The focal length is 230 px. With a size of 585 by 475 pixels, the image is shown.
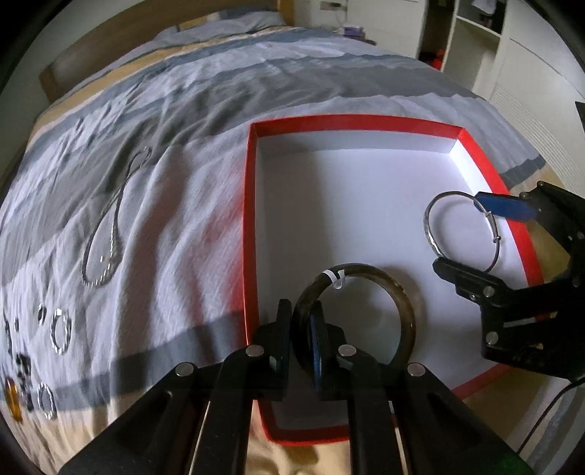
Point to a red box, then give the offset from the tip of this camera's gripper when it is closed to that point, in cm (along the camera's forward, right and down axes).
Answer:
[249,227], offset (-0.5, -2.7, -4.7)

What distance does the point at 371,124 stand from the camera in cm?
15.6

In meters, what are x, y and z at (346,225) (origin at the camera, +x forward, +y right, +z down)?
(0.151, 0.034, -0.016)

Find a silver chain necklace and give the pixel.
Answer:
(110,234)

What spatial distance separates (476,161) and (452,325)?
5.62 inches

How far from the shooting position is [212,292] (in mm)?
128

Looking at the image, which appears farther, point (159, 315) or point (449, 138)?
point (449, 138)

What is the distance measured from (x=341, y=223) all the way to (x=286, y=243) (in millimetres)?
40

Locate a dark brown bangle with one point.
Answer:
(406,311)

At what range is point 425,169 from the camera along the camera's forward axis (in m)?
0.174

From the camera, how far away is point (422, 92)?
0.265 metres

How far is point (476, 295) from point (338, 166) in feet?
0.458

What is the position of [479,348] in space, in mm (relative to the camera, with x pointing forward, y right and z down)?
(108, 129, 70)

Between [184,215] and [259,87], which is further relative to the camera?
[259,87]

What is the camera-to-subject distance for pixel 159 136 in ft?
0.713

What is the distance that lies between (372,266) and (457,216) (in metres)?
0.103

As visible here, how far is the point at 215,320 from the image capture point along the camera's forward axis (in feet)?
0.394

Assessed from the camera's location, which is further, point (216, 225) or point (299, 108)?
point (299, 108)

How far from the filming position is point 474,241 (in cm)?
14.4

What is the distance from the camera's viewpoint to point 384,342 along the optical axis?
0.117m
